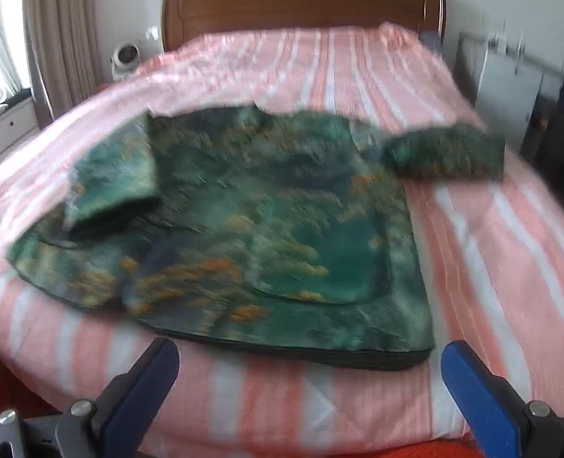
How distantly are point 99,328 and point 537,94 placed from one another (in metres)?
2.222

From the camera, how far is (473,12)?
1.427 meters

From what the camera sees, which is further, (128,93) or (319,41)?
(319,41)

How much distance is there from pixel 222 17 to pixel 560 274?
2182 mm

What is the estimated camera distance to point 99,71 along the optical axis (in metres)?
2.054

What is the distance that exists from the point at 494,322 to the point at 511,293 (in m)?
0.056

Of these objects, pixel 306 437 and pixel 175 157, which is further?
pixel 175 157

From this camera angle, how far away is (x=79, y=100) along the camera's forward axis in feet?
6.326

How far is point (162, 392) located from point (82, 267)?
30.9 centimetres

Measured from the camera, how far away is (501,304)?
27.6 centimetres

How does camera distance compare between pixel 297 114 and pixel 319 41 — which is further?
pixel 319 41

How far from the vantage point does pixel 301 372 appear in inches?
9.71

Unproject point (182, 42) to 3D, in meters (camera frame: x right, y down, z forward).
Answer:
(-0.729, -1.324, 1.821)

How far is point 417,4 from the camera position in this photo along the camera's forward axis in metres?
1.446

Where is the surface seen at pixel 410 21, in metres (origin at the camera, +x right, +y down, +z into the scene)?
(0.769, -1.346, 1.515)

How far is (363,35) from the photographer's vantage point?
1553 millimetres

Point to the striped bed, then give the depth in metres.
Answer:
[529, 269], 0.307 metres

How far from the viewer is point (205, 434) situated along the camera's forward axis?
9.07 inches
